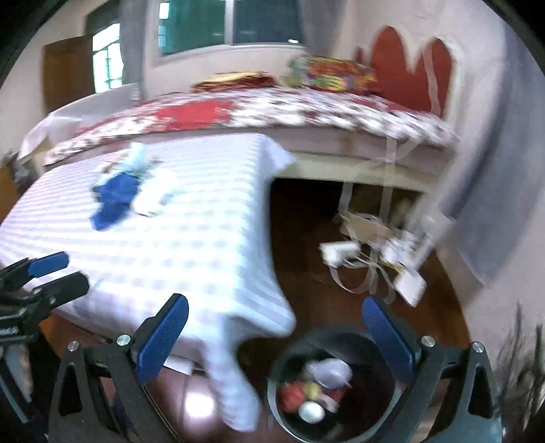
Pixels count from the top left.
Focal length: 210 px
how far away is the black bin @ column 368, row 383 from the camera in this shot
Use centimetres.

35.6 cm.

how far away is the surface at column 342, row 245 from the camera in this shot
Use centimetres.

76.0 cm.

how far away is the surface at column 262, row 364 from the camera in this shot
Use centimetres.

50.7 cm.

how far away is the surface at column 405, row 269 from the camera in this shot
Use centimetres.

68.8 cm.

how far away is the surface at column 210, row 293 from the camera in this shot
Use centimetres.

18.5 cm.

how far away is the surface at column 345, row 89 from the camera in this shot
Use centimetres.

102.8 cm.

